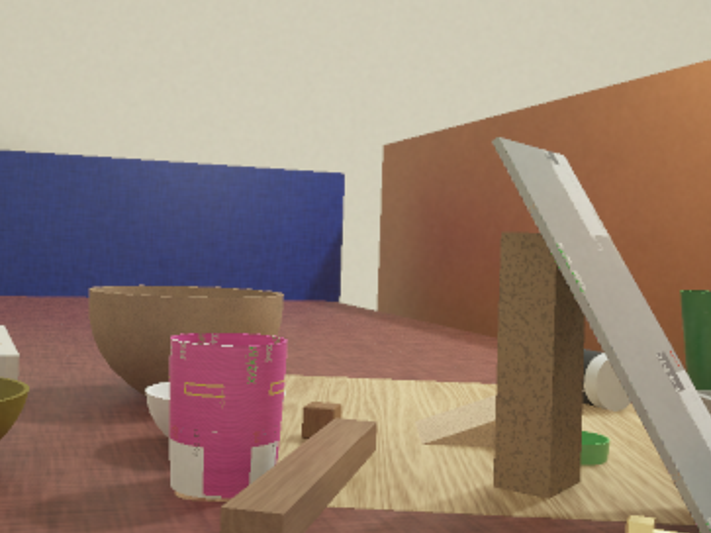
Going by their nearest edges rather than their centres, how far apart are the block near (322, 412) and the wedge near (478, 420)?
58 mm

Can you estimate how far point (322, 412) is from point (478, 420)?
114 mm

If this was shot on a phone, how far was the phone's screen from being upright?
1 degree

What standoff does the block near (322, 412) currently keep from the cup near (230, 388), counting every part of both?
97 mm

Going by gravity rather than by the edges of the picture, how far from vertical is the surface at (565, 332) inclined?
0 degrees

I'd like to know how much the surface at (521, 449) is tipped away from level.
90 degrees

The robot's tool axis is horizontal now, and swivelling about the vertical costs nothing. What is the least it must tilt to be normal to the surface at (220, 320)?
5 degrees

